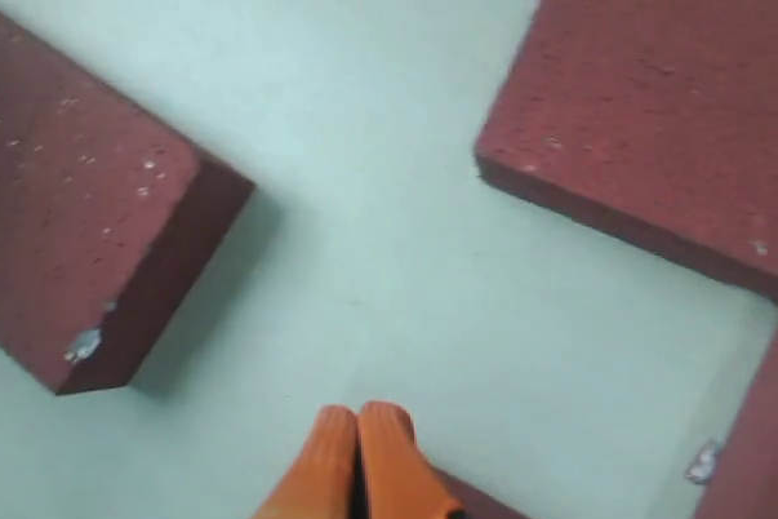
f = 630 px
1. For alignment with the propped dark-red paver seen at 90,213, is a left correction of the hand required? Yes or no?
yes
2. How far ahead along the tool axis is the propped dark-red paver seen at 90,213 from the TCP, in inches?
approximately 6.3 inches
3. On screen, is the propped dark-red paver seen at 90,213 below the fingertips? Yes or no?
no
